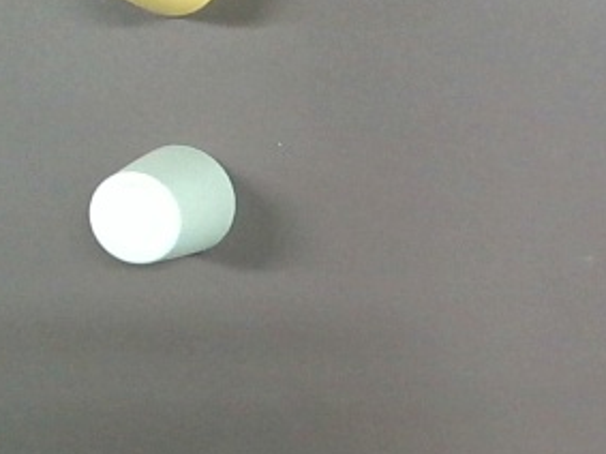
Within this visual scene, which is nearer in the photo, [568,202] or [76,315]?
[568,202]

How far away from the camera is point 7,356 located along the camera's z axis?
2.165 ft

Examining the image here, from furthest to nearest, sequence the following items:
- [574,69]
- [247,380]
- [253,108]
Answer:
[247,380]
[253,108]
[574,69]

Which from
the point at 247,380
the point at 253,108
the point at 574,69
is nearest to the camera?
the point at 574,69

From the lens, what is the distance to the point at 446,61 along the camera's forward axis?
21.83 inches

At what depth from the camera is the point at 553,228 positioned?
559 millimetres

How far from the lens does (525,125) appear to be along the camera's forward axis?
551 millimetres

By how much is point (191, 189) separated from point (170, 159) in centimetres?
3.7

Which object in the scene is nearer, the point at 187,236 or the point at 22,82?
the point at 187,236

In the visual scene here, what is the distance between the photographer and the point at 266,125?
588mm

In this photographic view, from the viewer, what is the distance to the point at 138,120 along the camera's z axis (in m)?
0.606

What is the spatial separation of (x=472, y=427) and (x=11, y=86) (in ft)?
1.317

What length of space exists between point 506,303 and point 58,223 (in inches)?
12.74

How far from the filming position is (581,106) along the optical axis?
541mm

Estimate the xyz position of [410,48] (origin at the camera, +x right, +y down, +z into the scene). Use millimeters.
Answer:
(72, -118, 558)

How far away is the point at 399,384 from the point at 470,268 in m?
0.102

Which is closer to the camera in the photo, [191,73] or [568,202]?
[568,202]

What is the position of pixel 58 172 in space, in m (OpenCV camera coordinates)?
(-0.166, -0.036, 0.624)

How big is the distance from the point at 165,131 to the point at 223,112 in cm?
4.3

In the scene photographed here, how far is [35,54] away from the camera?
612mm

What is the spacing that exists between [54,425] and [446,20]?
0.418 metres

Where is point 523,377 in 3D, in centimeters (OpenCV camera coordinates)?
(16.0, 11.0, 58.2)

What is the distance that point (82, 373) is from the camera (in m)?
0.651
